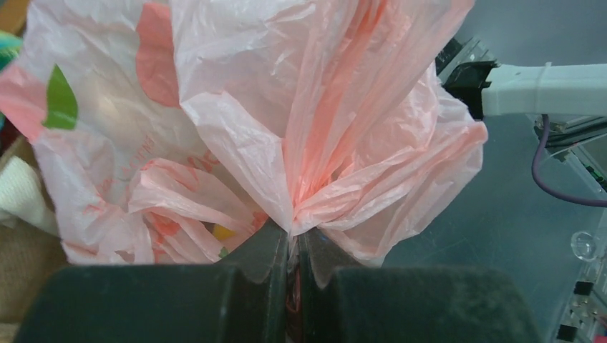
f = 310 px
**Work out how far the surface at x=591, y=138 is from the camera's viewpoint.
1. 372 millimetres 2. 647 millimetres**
2

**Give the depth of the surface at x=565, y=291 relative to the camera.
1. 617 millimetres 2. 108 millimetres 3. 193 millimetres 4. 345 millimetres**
1

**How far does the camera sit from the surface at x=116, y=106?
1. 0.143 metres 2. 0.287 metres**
1

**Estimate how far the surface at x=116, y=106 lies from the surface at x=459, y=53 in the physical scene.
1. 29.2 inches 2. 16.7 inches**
1

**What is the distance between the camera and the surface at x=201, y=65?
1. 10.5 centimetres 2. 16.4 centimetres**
1

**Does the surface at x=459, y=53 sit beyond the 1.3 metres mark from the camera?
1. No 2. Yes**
1

